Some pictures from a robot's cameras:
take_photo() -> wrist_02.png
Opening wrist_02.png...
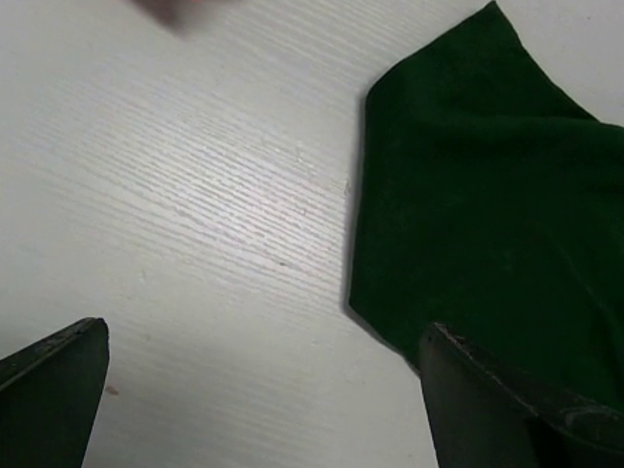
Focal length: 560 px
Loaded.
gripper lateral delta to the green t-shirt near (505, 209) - right by 0.128 m
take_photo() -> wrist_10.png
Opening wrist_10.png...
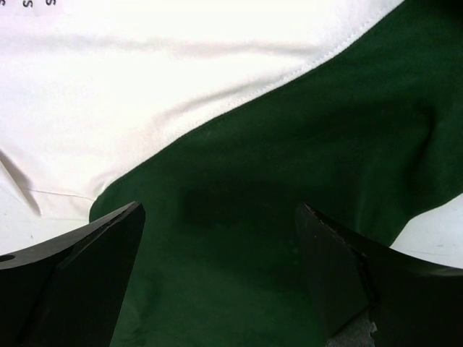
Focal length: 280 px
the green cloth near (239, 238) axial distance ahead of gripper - 0.011 m
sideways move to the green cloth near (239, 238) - right by 0.011 m
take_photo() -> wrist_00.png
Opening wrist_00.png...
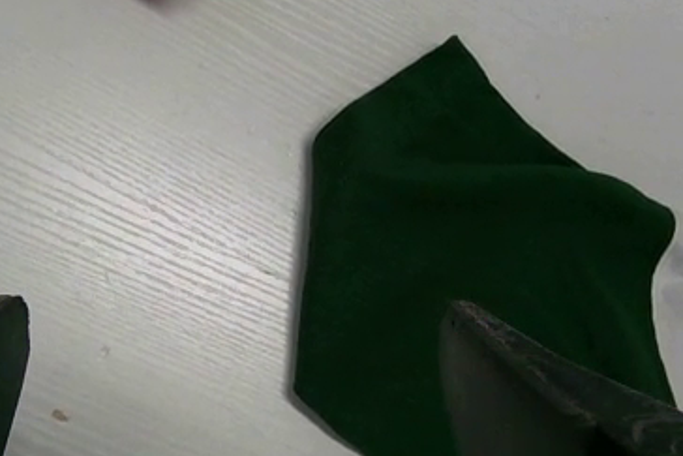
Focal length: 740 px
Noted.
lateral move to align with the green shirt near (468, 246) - right by 0.102 m
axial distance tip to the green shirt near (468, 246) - 0.129 m
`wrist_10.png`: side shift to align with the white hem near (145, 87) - left by 0.049 m
